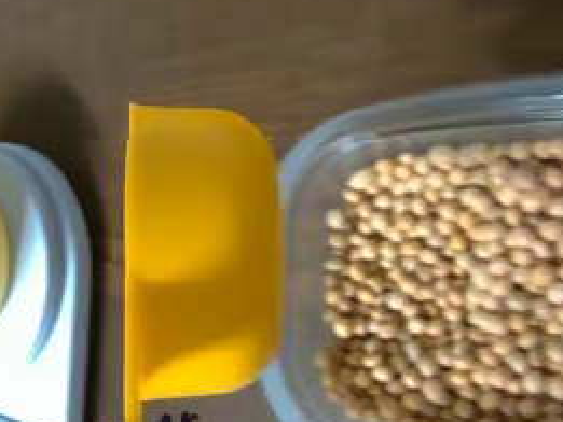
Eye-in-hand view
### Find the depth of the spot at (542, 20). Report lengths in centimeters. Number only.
27.9

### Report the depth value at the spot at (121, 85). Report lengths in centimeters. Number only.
38.1

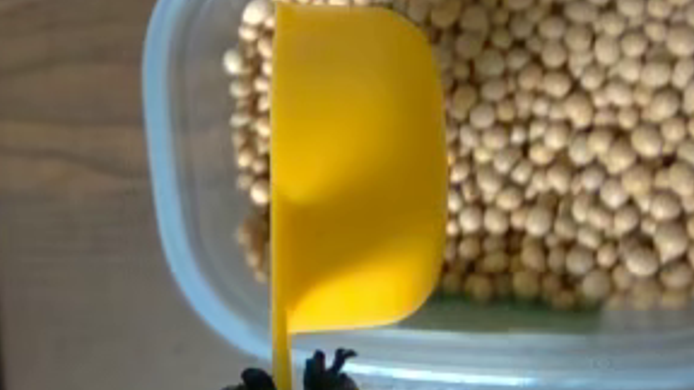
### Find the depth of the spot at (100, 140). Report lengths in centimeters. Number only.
30.5

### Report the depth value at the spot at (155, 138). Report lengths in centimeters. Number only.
21.0

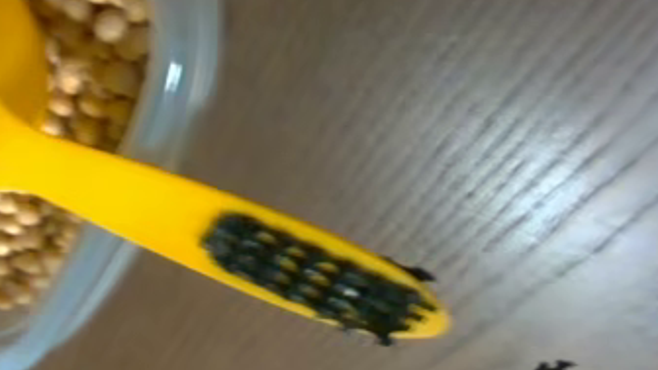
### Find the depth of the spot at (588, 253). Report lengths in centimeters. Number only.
20.6

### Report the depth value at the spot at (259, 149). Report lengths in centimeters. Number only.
20.3

